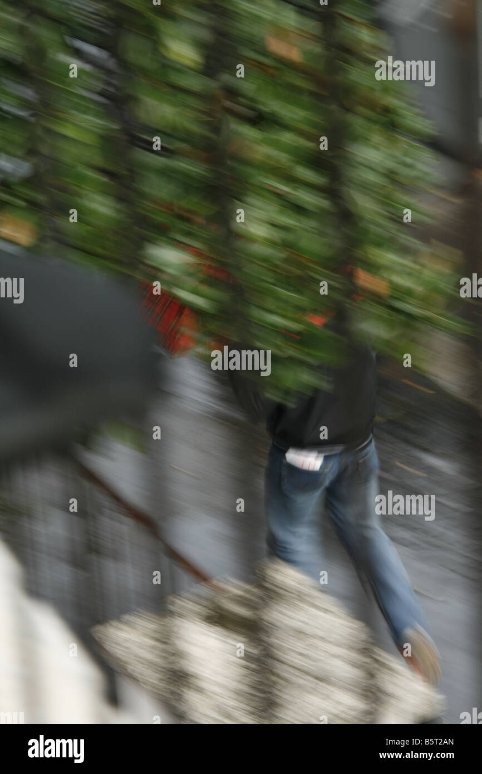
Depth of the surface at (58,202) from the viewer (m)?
3.99 m

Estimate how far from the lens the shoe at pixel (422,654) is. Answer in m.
5.02 m

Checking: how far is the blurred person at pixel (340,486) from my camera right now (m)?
4.84 m

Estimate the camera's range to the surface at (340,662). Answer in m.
4.73 m

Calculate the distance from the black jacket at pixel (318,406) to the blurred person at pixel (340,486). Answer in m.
0.39 m

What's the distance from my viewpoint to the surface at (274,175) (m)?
4.00 m

